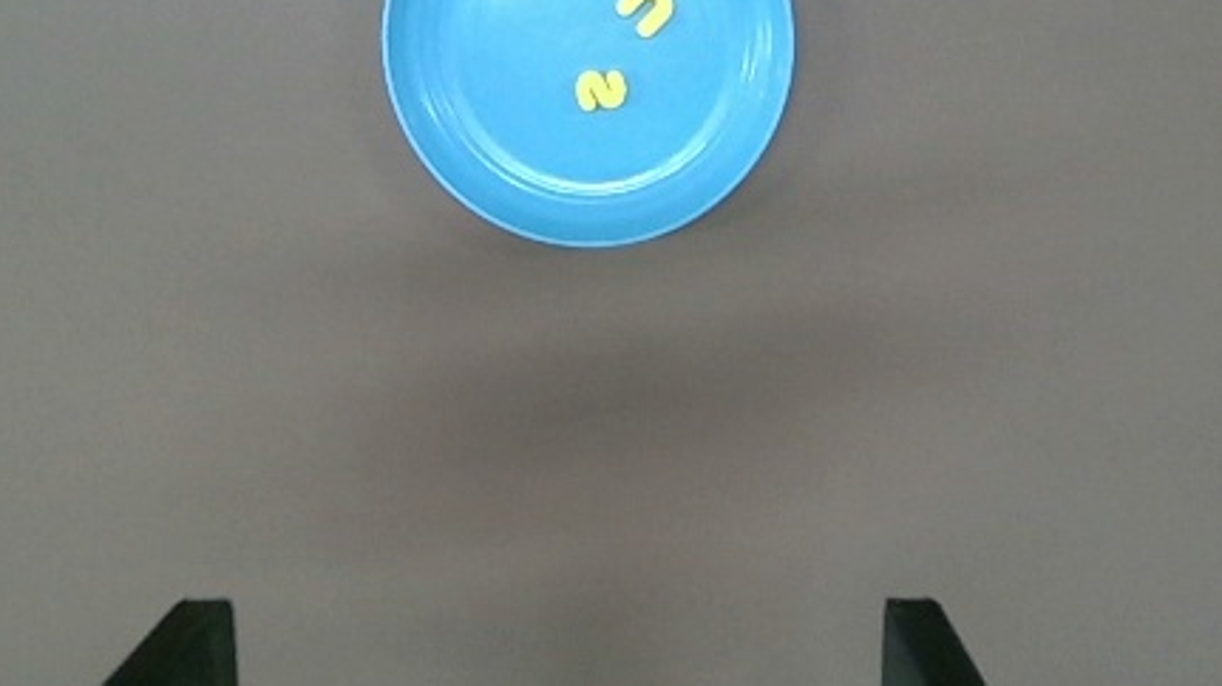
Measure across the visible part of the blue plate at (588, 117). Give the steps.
Real span ≈ 19.6 cm
Opposite edges: (384, 39), (792, 39)
Apparent span = 792 − 384 = 408 px
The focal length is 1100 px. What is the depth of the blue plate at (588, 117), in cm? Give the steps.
Distance = focal length × real span ÷ apparent span = 1100 × 19.6 ÷ 408 = 52.8 cm
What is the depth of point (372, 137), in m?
0.561
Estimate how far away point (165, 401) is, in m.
0.593
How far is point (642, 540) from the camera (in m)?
0.612
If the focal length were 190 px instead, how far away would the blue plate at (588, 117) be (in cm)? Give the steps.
Distance = focal length × real span ÷ apparent span = 190 × 19.6 ÷ 408 = 9.1 cm
